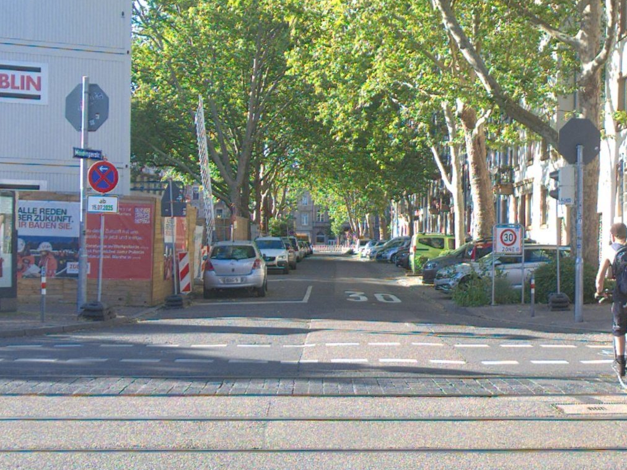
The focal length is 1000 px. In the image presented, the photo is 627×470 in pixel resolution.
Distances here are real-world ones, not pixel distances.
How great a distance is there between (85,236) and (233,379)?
13155 mm

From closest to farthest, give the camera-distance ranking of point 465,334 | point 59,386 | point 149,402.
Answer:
point 149,402 → point 59,386 → point 465,334

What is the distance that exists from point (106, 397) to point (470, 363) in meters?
5.13

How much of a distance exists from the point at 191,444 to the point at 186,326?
1114cm

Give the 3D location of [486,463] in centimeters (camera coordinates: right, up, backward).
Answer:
(123, -155, -704)

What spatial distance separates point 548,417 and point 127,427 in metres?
3.72

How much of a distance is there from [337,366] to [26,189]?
14.8 m

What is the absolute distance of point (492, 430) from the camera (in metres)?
8.37

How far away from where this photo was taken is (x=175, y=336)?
55.6 ft

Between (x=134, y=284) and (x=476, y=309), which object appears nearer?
(x=476, y=309)

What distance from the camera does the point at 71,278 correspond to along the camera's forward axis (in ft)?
79.3

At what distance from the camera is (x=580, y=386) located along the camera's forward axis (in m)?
11.2

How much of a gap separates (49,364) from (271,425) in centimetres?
549

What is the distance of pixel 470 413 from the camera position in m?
9.25

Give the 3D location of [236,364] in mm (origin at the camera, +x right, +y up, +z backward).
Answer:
(-1003, -1626, -13323)

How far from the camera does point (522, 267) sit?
90.5ft

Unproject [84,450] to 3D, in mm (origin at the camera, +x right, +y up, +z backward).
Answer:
(-1705, -1540, -7682)

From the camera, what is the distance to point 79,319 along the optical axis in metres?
19.3

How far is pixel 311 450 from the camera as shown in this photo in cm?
767

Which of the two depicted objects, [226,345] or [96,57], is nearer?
[226,345]

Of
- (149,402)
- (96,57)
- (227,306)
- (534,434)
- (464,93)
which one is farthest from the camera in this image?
(464,93)

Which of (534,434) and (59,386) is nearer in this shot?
(534,434)

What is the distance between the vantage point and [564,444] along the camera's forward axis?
7.73m
